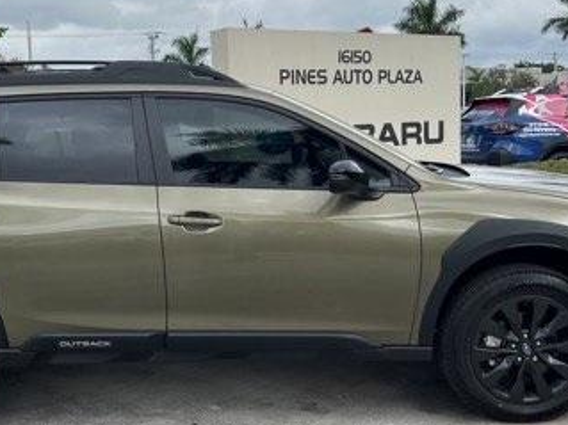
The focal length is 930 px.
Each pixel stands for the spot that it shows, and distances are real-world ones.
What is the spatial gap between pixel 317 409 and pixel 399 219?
1073 mm

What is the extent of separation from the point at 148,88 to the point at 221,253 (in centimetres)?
87

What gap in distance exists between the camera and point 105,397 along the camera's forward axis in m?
4.80

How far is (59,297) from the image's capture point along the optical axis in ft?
13.5

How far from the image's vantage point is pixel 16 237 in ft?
13.3

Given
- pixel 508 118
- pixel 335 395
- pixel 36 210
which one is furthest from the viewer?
pixel 508 118

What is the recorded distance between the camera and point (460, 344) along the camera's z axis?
4317 mm

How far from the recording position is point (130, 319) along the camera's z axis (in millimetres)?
4186

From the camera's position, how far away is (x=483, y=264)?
434 cm

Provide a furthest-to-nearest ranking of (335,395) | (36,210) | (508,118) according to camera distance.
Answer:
1. (508,118)
2. (335,395)
3. (36,210)

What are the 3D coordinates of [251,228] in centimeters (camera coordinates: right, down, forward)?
(-15, 7, 416)

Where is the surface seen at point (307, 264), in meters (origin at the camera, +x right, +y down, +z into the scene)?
(0.10, 0.23, 4.20)

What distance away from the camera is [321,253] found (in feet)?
13.8

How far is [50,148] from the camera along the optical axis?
4233 millimetres

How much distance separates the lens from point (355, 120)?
9153mm

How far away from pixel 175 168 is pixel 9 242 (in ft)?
2.69

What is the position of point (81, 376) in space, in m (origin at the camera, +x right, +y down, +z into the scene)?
(-1.14, 0.92, 5.15)

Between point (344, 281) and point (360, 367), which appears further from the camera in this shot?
point (360, 367)

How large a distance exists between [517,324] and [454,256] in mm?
436

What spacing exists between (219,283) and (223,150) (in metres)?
0.62

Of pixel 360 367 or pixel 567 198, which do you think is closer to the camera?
pixel 567 198

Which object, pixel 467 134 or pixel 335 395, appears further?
pixel 467 134

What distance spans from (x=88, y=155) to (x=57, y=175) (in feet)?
0.54
